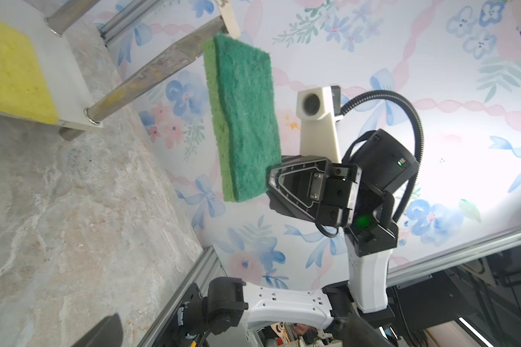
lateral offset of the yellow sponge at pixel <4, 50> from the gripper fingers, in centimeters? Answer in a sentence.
Measured left/right from the fingertips, the yellow sponge at pixel <4, 50> sits 27.5 cm to the left.
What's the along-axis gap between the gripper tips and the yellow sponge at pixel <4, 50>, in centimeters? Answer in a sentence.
Along the tool axis, the yellow sponge at pixel <4, 50> sits beyond the tool tip by 27.1 cm.
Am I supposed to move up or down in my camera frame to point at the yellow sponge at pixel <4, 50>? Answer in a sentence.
Going by the hand-eye camera, the hand must shift toward the yellow sponge at pixel <4, 50> up.
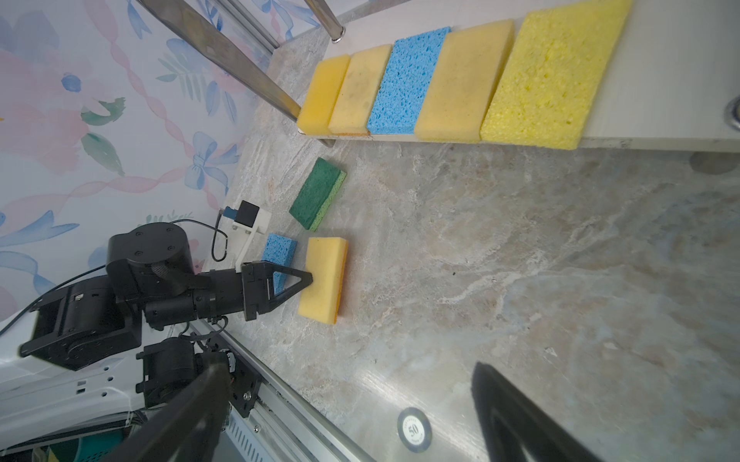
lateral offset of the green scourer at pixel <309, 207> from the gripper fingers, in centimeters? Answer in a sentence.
Measured left/right from the fingertips, the green scourer at pixel <309, 207> sits 6.9 cm to the left.
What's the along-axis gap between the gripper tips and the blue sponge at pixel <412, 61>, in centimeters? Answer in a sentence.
Along the tool axis, the blue sponge at pixel <412, 61> sits beyond the tool tip by 31.7 cm.
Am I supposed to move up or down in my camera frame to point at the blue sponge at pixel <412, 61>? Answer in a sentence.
Going by the hand-eye camera, the hand must shift toward the blue sponge at pixel <412, 61> up.
